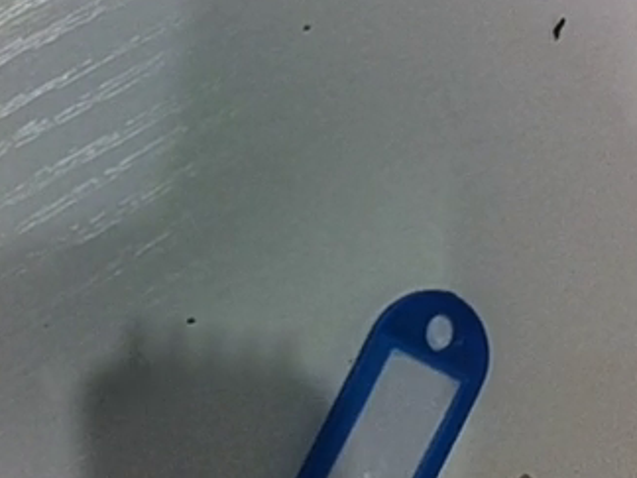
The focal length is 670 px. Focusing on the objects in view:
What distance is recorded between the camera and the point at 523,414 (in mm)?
117

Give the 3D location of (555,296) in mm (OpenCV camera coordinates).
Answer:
(43, 10, 117)

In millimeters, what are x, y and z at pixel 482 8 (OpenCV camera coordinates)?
(28, -38, 106)

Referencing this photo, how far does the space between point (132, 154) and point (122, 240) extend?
0.012 meters

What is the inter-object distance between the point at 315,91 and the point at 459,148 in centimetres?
2.6

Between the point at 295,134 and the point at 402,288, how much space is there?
2.9 cm

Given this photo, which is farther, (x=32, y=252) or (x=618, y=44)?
(x=618, y=44)

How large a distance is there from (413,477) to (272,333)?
0.036 metres

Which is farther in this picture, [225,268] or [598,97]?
[598,97]

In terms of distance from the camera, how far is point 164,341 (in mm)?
91

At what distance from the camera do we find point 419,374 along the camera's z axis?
10.5 centimetres

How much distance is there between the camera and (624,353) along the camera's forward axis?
126 millimetres

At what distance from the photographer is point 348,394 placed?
10.1cm

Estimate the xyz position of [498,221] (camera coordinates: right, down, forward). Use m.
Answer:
(0.030, -0.003, 0.111)

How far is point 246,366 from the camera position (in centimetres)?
9.5

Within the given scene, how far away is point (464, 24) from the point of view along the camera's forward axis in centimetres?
10.5

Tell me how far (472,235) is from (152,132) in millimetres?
54

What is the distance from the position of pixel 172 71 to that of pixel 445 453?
7.3 cm

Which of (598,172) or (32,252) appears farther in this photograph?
(598,172)

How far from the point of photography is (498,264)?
111 mm

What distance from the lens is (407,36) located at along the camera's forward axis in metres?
0.101
